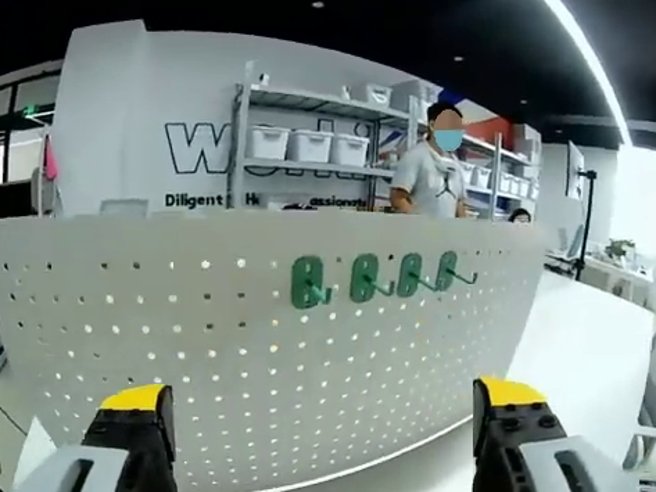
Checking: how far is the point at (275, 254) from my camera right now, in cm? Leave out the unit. 21.4
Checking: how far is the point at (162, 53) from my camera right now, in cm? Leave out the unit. 188.7
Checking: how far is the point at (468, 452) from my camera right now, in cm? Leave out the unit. 36.0
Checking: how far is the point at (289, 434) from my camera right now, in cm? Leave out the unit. 26.8
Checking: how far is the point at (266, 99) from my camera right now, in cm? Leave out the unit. 215.7
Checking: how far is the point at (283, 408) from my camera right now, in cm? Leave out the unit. 25.5
